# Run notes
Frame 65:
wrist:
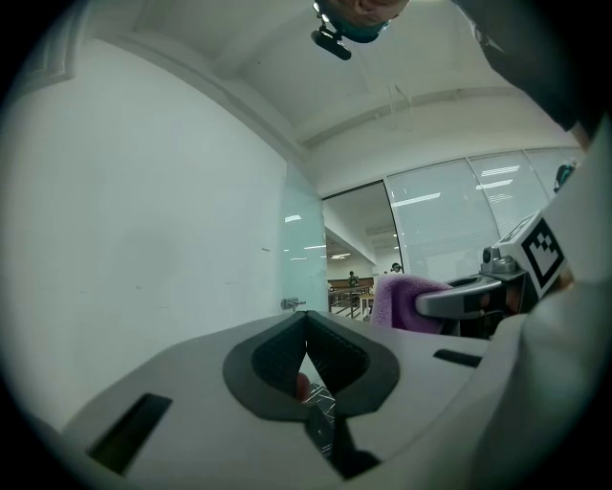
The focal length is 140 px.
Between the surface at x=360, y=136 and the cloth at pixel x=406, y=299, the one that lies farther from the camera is the surface at x=360, y=136.
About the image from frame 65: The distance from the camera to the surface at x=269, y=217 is 1.15 metres.
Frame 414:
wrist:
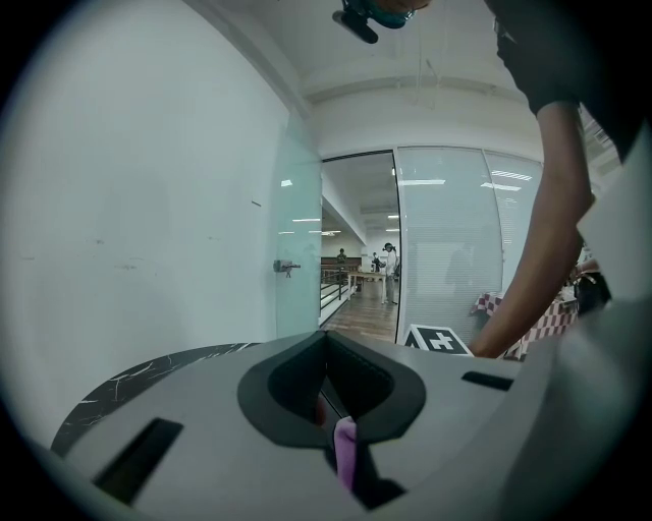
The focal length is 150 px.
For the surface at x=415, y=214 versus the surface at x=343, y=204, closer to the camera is the surface at x=415, y=214.
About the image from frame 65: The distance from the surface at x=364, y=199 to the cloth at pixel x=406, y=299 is 2.06 metres.
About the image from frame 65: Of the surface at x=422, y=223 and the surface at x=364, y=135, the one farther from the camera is the surface at x=364, y=135.
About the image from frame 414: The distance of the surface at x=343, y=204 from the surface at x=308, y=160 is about 0.97 metres.
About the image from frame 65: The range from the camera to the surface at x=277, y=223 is 1.22 metres.
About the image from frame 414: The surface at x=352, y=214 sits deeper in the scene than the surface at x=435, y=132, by 1.01 metres.
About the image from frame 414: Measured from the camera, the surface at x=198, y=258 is 0.59 metres away.
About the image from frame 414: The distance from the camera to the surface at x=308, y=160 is 1.41 metres.
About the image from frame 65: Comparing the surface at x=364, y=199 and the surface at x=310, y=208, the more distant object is the surface at x=364, y=199.
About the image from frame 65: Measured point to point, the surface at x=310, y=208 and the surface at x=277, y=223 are 0.56 metres apart.
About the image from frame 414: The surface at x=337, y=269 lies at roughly 2.61 metres from the camera.
